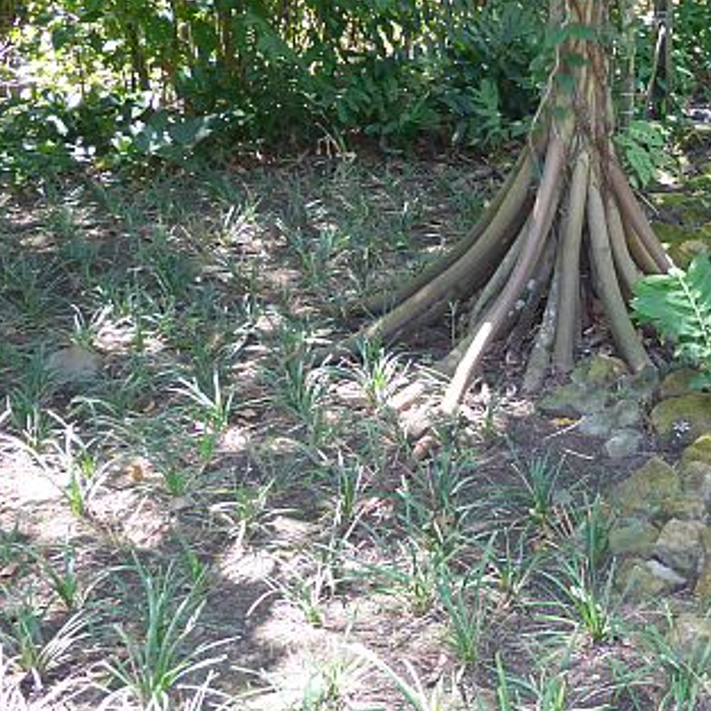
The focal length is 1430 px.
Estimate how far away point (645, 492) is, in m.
3.78
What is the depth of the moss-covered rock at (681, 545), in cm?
343.5
